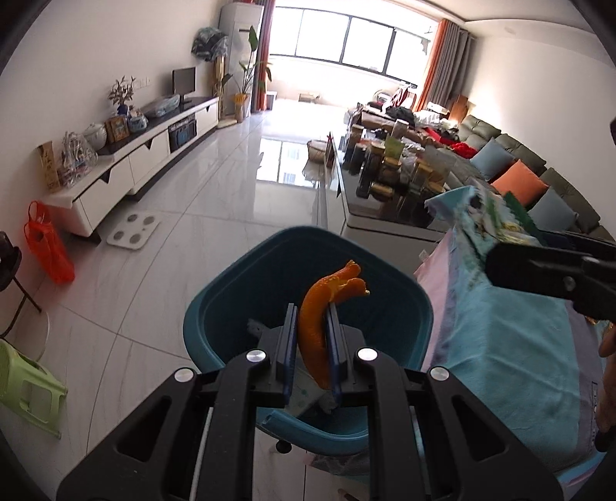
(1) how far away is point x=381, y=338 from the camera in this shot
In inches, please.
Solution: around 10.7 inches
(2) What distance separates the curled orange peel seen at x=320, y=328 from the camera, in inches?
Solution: around 4.0 inches
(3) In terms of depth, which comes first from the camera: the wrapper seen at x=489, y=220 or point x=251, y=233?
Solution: the wrapper seen at x=489, y=220
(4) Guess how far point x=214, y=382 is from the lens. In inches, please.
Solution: around 2.6 inches
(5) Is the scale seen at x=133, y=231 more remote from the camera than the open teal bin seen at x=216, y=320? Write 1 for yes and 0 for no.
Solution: 1
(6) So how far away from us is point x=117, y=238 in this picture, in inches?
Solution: around 39.5 inches
